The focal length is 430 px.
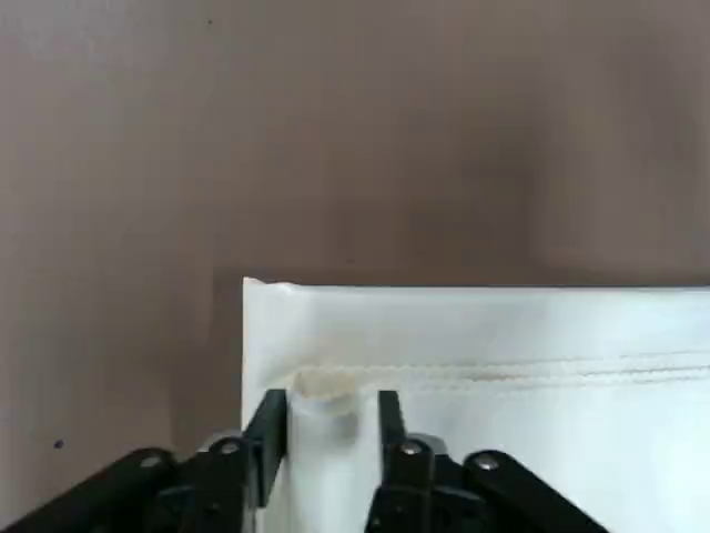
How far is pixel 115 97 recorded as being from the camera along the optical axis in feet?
0.573

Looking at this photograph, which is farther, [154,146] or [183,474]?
[154,146]

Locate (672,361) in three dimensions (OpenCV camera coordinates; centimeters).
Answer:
(14.6, 4.1, 19.8)

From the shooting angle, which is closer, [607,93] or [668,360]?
[668,360]

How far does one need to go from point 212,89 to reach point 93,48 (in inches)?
1.89

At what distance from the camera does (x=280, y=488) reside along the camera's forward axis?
0.164m

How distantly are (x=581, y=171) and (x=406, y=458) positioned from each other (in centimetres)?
18.6

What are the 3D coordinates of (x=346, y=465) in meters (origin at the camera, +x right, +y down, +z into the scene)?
(-0.004, 0.075, 0.167)

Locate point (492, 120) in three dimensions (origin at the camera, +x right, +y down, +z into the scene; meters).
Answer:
(0.067, -0.076, 0.213)

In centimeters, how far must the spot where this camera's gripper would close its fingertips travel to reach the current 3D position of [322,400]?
0.9

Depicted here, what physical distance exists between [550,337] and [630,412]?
55 millimetres

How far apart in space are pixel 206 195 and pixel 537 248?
0.520 feet

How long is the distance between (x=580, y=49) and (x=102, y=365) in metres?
0.273

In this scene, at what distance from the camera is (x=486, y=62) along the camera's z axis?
214 mm

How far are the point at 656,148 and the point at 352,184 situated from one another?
0.559ft

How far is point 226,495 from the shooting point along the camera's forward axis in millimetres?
83

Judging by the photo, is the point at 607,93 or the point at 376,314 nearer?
the point at 376,314

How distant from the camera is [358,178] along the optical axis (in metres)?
0.197

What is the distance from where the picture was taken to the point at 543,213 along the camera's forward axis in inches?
8.52

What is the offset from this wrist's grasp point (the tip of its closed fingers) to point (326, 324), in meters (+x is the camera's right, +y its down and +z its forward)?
(-0.004, -0.030, 0.014)

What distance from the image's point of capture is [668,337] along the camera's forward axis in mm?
196

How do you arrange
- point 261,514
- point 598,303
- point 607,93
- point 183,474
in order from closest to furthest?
point 183,474 < point 261,514 < point 598,303 < point 607,93

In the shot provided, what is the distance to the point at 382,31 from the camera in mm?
203

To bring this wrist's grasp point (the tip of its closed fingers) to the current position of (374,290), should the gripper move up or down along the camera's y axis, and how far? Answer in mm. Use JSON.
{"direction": "up", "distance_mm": 43}

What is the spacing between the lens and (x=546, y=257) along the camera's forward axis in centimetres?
21.5

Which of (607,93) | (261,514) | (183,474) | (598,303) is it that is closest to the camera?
(183,474)

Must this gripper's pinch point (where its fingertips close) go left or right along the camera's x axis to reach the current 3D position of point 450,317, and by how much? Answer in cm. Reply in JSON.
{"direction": "right", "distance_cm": 4.8}
